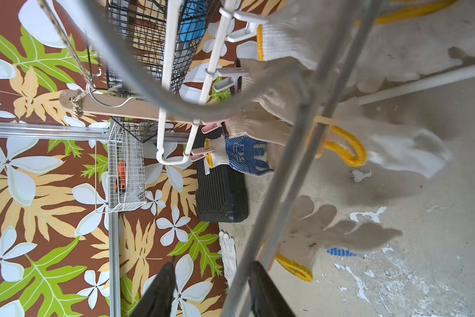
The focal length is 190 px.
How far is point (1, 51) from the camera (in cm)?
38.9
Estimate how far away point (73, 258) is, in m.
0.596
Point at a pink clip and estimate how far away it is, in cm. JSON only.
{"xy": [199, 153], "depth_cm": 41.2}
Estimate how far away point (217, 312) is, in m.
0.743
